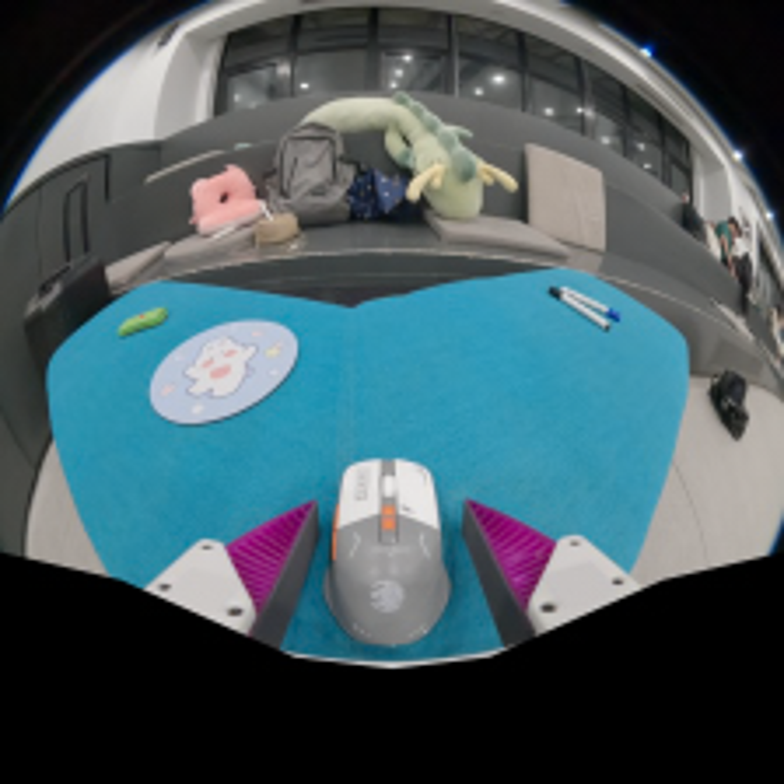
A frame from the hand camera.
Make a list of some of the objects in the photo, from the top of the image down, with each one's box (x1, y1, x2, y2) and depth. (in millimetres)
1. green dragon plush toy: [301, 91, 518, 220]; 808 mm
2. gray backpack: [266, 122, 354, 224]; 877 mm
3. beige cushion: [525, 144, 606, 252]; 1009 mm
4. pink plush pillow: [189, 164, 262, 234]; 931 mm
5. dark blue cloth bag: [346, 168, 420, 220]; 960 mm
6. beige cushion: [424, 210, 570, 259]; 869 mm
7. beige cushion: [256, 214, 301, 245]; 796 mm
8. green plastic object: [119, 308, 168, 336]; 405 mm
9. round mouse pad: [150, 322, 298, 424]; 311 mm
10. gray computer mouse: [322, 458, 452, 648]; 126 mm

